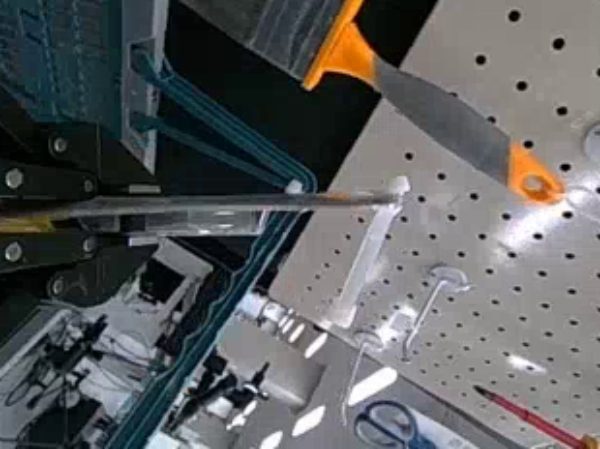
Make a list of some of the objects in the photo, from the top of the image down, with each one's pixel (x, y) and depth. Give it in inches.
white hook: [446, 275], 14.9 in
white hook: [364, 339], 19.8 in

